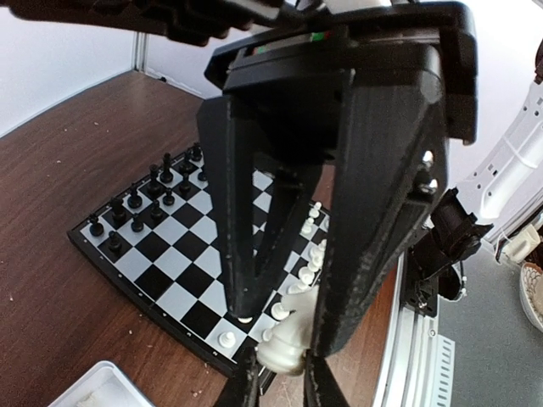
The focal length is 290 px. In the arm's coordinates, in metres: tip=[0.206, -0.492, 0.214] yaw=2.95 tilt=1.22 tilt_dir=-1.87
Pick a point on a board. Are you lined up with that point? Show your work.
Board: at (165, 266)
Where the gripper would land if lowered vertically: (282, 359)
Gap right in the picture ≈ -0.080 m
Gap up in the picture ≈ 0.134 m
Picture right, in the arm's axes = (cos(yaw), sin(yaw)) = (cos(2.95), sin(2.95)) = (-0.982, 0.190)
Picture up, in the arm's axes = (-sin(yaw), cos(yaw)) = (-0.190, -0.982)
Move = gap right × picture right + gap up × picture up = -0.080 × (-0.982, 0.190) + 0.134 × (-0.190, -0.982) = (0.053, -0.147) m
New position = tip + move = (0.206, -0.492) + (0.053, -0.147) = (0.259, -0.639) m
Length of the move = √(0.053² + (-0.147)²) = 0.156 m
Lined up (within 0.02 m)? 0.156 ≥ 0.02, so no
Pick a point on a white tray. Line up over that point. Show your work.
White tray: at (104, 386)
Where the gripper would land if lowered vertically: (282, 359)
Gap right in the picture ≈ -0.112 m
Gap up in the picture ≈ -0.005 m
Picture right, in the arm's axes = (cos(yaw), sin(yaw)) = (cos(2.95), sin(2.95)) = (-0.982, 0.190)
Picture up, in the arm's axes = (-sin(yaw), cos(yaw)) = (-0.190, -0.982)
Move = gap right × picture right + gap up × picture up = -0.112 × (-0.982, 0.190) + (-0.005) × (-0.190, -0.982) = (0.111, -0.016) m
New position = tip + move = (0.206, -0.492) + (0.111, -0.016) = (0.317, -0.508) m
Length of the move = √(0.111² + (-0.016)²) = 0.112 m
Lined up before the move (within 0.02 m)? 0.112 ≥ 0.02, so no
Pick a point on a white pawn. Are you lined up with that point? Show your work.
White pawn: at (319, 205)
Where the gripper would land if lowered vertically: (282, 359)
Gap right in the picture ≈ 0.108 m
Gap up in the picture ≈ 0.277 m
Picture right, in the arm's axes = (cos(yaw), sin(yaw)) = (cos(2.95), sin(2.95)) = (-0.982, 0.190)
Picture up, in the arm's axes = (-sin(yaw), cos(yaw)) = (-0.190, -0.982)
Move = gap right × picture right + gap up × picture up = 0.108 × (-0.982, 0.190) + 0.277 × (-0.190, -0.982) = (-0.159, -0.251) m
New position = tip + move = (0.206, -0.492) + (-0.159, -0.251) = (0.047, -0.743) m
Length of the move = √((-0.159)² + (-0.251)²) = 0.297 m
Lined up (within 0.02 m)? 0.297 ≥ 0.02, so no
